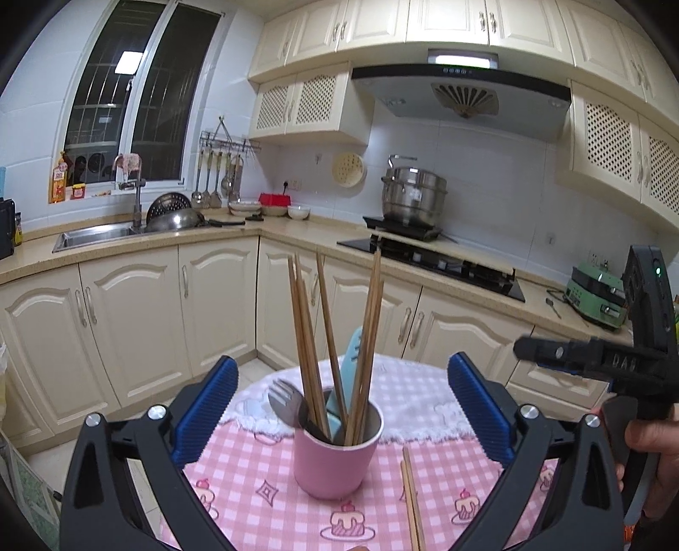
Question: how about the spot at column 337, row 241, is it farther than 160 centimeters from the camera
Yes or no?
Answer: no

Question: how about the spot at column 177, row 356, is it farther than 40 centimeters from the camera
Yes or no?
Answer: yes

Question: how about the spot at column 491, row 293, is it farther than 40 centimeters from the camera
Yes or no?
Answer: yes

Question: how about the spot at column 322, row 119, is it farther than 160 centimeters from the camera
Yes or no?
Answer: no

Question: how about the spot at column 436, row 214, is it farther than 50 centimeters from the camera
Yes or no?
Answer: yes

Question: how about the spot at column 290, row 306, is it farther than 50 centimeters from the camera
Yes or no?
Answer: yes

